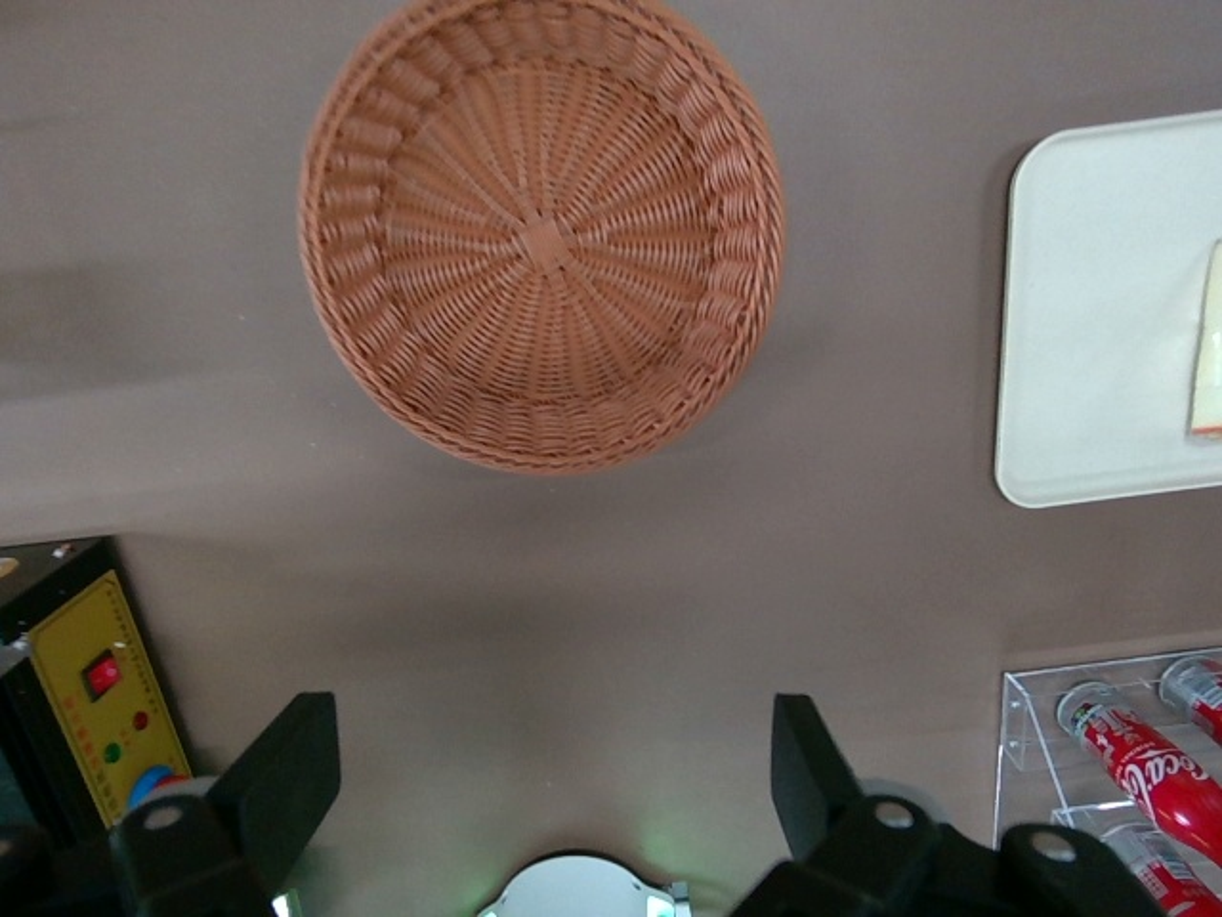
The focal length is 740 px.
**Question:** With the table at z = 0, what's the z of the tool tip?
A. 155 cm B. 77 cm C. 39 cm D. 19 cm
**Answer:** C

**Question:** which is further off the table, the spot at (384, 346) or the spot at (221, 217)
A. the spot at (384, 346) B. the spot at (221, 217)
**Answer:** A

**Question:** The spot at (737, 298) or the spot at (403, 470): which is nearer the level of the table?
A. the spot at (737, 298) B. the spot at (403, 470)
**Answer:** B

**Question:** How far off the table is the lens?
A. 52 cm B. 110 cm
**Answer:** A

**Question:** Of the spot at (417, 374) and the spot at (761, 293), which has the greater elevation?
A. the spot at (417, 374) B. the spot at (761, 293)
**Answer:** B

